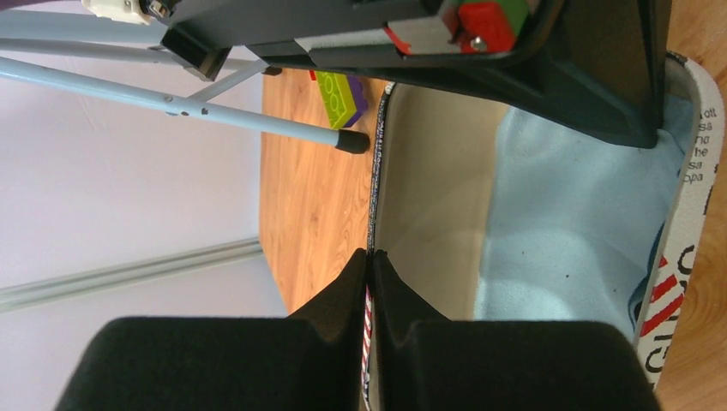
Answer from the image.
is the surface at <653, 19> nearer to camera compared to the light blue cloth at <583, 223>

Yes.

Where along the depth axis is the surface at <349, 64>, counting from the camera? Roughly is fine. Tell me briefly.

Somewhere near 7 cm.

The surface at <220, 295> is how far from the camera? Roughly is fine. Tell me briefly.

About 75 cm.

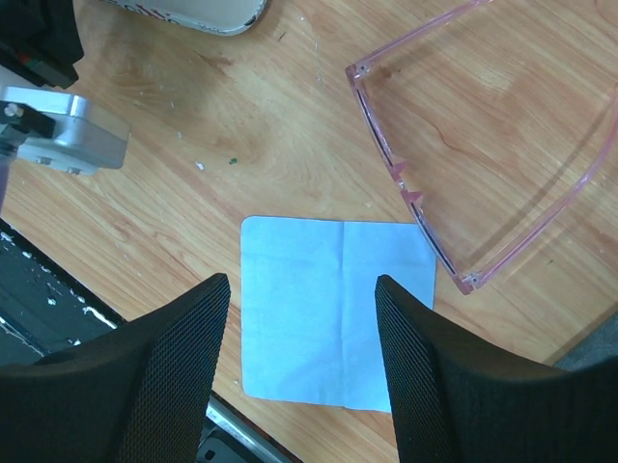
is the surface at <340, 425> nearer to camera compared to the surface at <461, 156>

No.

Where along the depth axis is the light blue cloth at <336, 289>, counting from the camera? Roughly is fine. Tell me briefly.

Somewhere near 29 cm.

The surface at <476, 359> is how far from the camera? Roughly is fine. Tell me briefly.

About 7 cm.

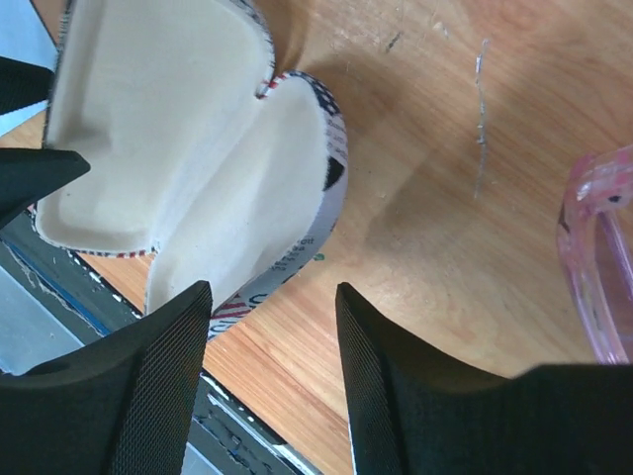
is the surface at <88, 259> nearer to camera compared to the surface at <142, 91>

No.

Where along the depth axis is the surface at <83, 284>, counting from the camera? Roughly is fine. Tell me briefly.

Somewhere near 32 cm.

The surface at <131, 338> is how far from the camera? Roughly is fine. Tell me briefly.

About 9 cm.

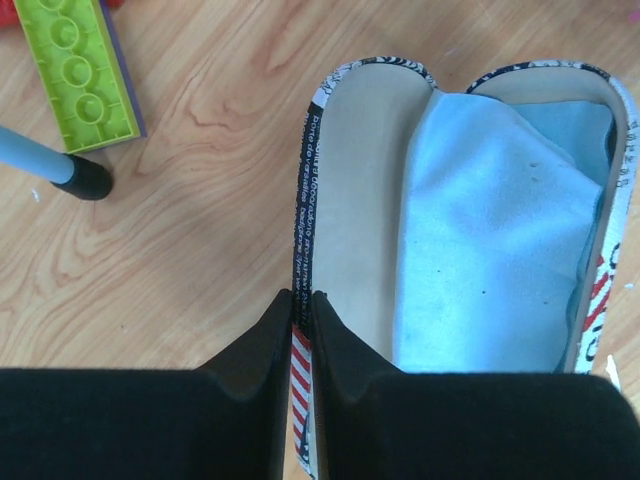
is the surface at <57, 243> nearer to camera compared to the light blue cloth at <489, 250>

No.

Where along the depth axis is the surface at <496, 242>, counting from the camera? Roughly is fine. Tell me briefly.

Somewhere near 15 cm.

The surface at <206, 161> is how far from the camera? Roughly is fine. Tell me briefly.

About 22 cm.

